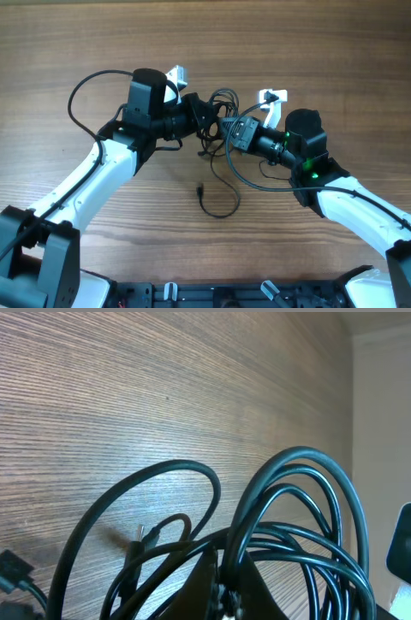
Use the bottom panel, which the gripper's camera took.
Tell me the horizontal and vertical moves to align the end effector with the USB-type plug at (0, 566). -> left 13.2 cm / down 5.3 cm
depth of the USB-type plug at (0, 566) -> approximately 16.3 cm
